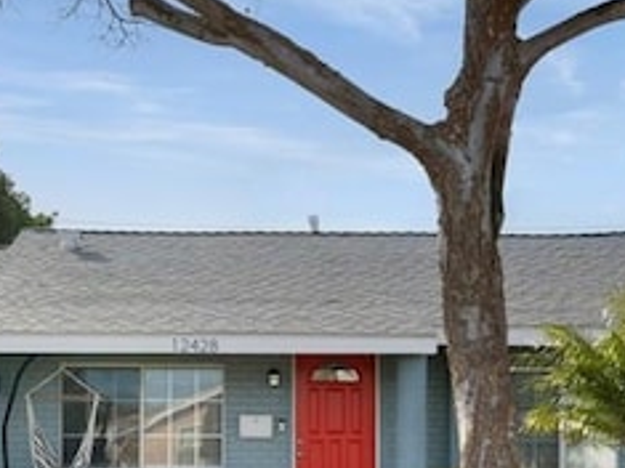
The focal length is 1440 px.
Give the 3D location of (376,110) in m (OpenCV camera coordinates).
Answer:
(0.37, -0.72, 8.51)

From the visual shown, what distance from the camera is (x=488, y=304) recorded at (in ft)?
26.9

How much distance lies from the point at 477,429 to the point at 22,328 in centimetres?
853

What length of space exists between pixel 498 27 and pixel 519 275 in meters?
10.0

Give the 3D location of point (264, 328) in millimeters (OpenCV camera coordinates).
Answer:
(-526, 1040, 15763)

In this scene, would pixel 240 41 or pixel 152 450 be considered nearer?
pixel 240 41

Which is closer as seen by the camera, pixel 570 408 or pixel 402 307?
pixel 570 408

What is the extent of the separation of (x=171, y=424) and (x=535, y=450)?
14.1ft

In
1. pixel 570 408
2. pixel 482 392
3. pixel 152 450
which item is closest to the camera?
pixel 482 392

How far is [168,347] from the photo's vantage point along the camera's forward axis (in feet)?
51.2

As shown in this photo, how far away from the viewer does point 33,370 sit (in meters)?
16.6

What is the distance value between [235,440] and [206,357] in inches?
39.9

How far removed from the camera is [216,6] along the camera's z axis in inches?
341

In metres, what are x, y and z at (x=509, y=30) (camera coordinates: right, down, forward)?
(1.15, -1.19, 8.57)

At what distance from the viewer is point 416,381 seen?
1578 centimetres

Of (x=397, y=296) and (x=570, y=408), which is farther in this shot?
(x=397, y=296)

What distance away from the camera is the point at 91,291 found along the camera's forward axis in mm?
17062

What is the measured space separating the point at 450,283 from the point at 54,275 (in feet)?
33.7

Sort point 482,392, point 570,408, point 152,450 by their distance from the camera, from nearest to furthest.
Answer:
point 482,392
point 570,408
point 152,450

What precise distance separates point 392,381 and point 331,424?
0.87 m

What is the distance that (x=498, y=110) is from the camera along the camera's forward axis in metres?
8.49

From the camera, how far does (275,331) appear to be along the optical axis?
15.7 meters

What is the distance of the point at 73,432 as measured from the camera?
16.5 meters
